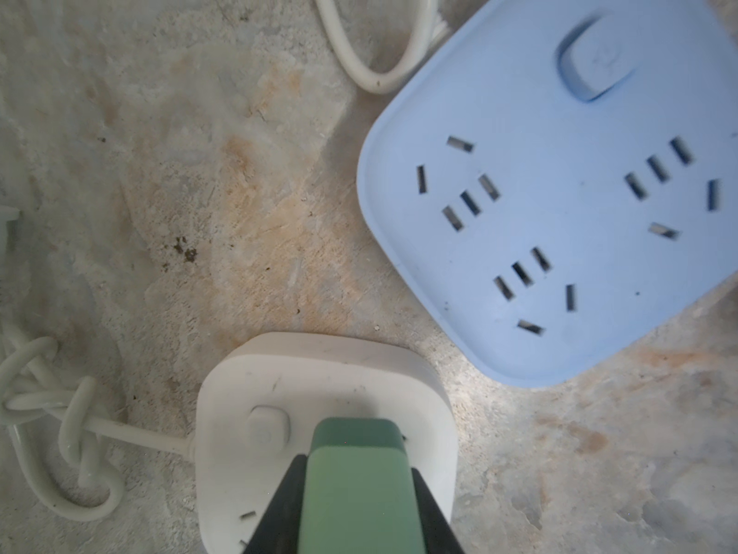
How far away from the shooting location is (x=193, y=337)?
137 mm

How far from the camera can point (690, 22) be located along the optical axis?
8.5 centimetres

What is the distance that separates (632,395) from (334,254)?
0.432 ft

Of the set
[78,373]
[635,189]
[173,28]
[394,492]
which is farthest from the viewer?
[78,373]

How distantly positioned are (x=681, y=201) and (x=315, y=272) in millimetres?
115

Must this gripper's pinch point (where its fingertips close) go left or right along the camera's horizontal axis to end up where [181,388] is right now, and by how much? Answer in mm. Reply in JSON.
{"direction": "left", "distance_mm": 83}

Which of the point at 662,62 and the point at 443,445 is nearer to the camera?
the point at 662,62

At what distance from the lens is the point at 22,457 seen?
0.493 ft

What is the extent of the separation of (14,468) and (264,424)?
6.86 inches

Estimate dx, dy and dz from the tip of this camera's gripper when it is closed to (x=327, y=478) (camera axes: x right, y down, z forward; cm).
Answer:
(-0.3, -1.0, -1.8)

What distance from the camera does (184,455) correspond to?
143 mm

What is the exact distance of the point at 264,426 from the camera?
0.348 feet

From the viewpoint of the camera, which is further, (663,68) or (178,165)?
(178,165)

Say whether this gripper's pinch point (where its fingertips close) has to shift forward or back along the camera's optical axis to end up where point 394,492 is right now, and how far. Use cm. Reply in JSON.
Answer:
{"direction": "back", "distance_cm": 2.0}

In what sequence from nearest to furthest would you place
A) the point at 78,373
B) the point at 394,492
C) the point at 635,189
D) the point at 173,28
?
the point at 394,492, the point at 635,189, the point at 173,28, the point at 78,373

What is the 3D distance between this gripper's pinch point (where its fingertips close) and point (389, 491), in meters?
0.03

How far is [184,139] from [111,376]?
0.367ft

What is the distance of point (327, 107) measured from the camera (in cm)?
12.2

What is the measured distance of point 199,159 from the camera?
12.6 cm

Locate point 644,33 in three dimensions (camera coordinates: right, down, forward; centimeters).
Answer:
(6.8, -5.6, 8.6)

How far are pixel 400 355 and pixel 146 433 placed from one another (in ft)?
0.42

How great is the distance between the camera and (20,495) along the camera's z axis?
0.508 ft

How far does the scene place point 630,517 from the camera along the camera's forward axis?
0.447ft

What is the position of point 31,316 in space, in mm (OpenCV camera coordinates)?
(-167, 18, 140)

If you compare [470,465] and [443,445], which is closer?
[443,445]

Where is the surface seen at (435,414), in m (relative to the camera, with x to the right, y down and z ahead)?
(0.023, 0.046, 0.109)
